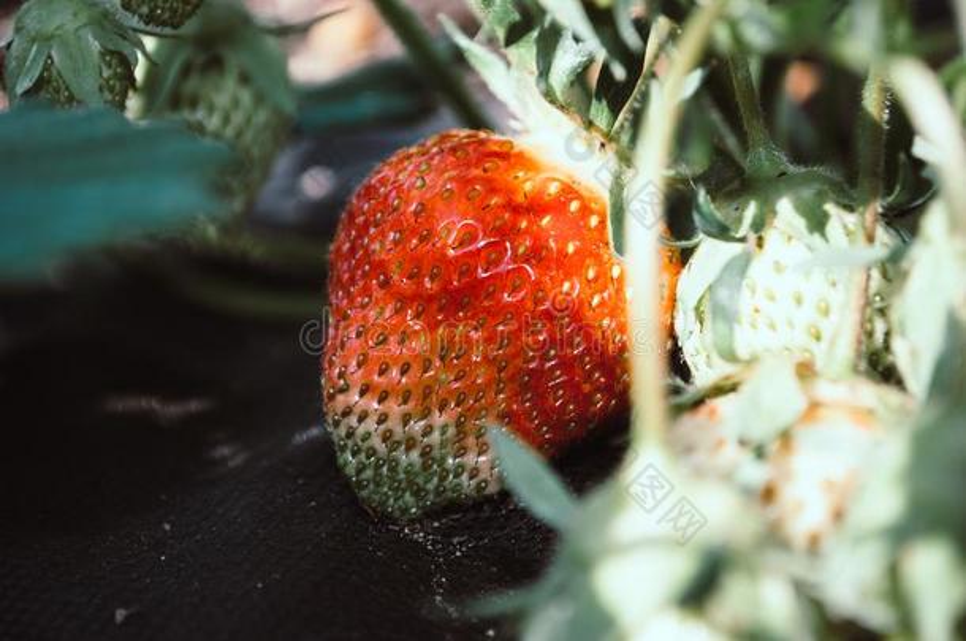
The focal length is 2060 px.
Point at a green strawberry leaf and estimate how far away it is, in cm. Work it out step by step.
Location: (925, 299)
Edge pixels: (911, 391), (943, 201)
Span in pixels = √((943 − 911)² + (391 − 201)²) = 193 px
Physical span ≈ 1.7 cm
Distance = focal length × physical span / span in pixels = 2060 × 1.7 / 193 = 18.1 cm
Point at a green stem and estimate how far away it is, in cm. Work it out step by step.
Location: (870, 189)
Edge pixels: (854, 369), (876, 65)
Span in pixels = √((876 − 854)² + (369 − 65)²) = 305 px
Physical span ≈ 3.1 cm
Distance = focal length × physical span / span in pixels = 2060 × 3.1 / 305 = 20.9 cm
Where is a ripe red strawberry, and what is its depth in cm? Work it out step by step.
Location: (469, 318)
Edge pixels: (396, 515), (529, 151)
Span in pixels = √((529 − 396)² + (515 − 151)²) = 388 px
Physical span ≈ 4.3 cm
Distance = focal length × physical span / span in pixels = 2060 × 4.3 / 388 = 22.8 cm
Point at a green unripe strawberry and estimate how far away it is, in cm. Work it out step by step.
Location: (781, 288)
Edge pixels: (678, 337), (895, 235)
Span in pixels = √((895 − 678)² + (337 − 235)²) = 240 px
Physical span ≈ 2.5 cm
Distance = focal length × physical span / span in pixels = 2060 × 2.5 / 240 = 21.5 cm
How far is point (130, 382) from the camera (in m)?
0.285
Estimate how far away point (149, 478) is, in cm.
25.6
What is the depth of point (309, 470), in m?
0.250
